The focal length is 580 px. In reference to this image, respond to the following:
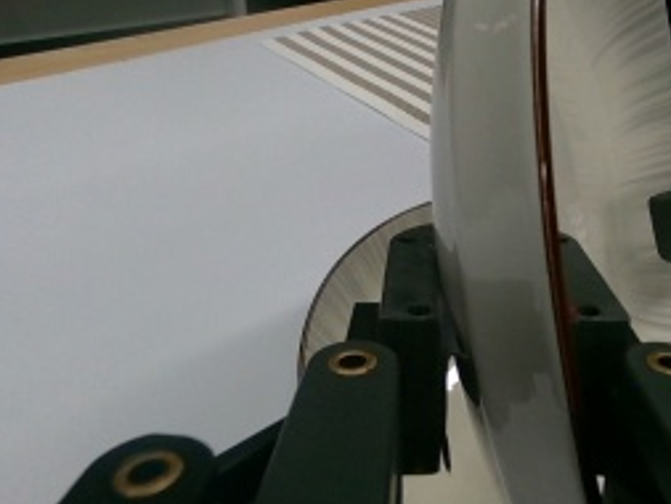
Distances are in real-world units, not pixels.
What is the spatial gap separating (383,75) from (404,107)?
0.05m

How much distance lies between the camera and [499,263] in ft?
0.23

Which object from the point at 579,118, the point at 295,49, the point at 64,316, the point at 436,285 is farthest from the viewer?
the point at 295,49

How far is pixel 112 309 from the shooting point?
9.77 inches

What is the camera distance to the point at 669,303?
19.0 cm

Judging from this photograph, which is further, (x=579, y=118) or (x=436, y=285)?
(x=579, y=118)

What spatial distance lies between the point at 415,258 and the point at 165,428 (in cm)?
13.8

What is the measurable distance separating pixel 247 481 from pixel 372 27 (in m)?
0.50

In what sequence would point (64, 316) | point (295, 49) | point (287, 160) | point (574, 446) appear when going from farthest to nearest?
point (295, 49) > point (287, 160) > point (64, 316) > point (574, 446)

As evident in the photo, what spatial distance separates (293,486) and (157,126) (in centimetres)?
34.2

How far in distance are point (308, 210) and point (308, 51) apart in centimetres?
21.2

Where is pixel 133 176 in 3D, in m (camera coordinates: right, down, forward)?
(-0.105, -0.040, 0.324)

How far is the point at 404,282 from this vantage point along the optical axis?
0.09 metres

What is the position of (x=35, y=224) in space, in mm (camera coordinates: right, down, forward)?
(-137, -13, 290)

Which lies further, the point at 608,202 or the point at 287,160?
the point at 287,160

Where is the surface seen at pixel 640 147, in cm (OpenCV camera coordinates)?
(10.7, -3.7, 18.9)

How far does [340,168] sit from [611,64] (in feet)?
0.58

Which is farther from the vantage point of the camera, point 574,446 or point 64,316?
point 64,316

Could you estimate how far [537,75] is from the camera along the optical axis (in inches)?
2.67

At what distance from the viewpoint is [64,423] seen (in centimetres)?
20.7

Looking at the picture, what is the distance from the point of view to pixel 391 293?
9.0 centimetres

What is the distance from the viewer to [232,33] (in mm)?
501

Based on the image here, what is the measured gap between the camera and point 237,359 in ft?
0.75
